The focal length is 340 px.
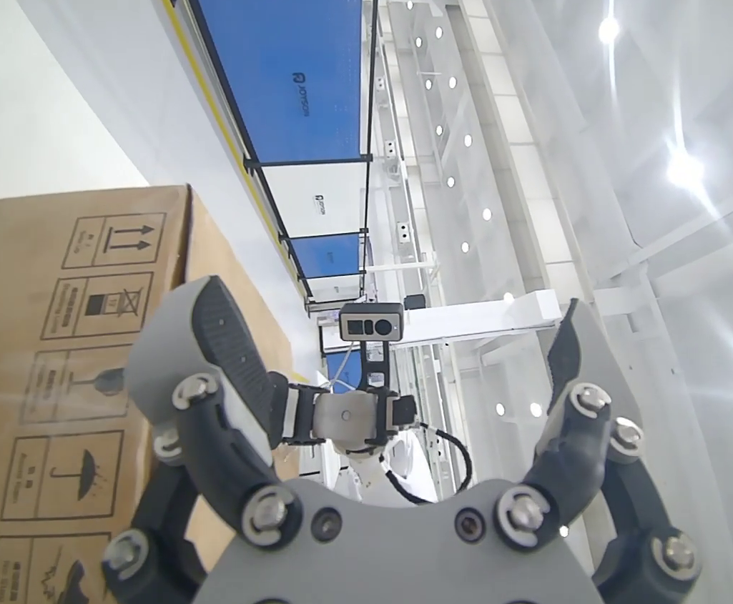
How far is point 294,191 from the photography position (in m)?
3.58

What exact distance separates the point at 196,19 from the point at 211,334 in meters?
2.70

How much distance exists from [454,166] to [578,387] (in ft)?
28.77

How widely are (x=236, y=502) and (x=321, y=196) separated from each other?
3.84m

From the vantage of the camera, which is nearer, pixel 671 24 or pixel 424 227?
pixel 671 24

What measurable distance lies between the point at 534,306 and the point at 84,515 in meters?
6.71

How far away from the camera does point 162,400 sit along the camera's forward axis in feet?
0.27

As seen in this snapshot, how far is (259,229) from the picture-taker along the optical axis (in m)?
3.53

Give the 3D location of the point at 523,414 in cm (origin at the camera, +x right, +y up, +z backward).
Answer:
(309.5, -223.5, -657.3)

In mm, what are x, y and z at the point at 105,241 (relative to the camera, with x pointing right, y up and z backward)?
(-152, 35, -206)

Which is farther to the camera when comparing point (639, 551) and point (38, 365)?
point (38, 365)

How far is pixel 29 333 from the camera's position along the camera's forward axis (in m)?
0.19

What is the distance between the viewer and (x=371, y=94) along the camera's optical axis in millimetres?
2501

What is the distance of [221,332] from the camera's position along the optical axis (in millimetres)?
99

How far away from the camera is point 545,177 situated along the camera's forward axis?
19.611 ft

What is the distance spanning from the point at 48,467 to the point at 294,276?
520.2cm

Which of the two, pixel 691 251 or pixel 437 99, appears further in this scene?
pixel 437 99

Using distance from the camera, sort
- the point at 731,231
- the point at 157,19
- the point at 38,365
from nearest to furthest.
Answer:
the point at 38,365, the point at 157,19, the point at 731,231

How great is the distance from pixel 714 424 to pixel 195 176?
5451mm

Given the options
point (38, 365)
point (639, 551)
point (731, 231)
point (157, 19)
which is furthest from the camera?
point (731, 231)

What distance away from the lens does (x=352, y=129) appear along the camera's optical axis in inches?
110.90

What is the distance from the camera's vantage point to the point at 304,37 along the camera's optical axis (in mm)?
2083

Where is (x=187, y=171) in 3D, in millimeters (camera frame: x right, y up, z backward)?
(-1031, 755, -2000)
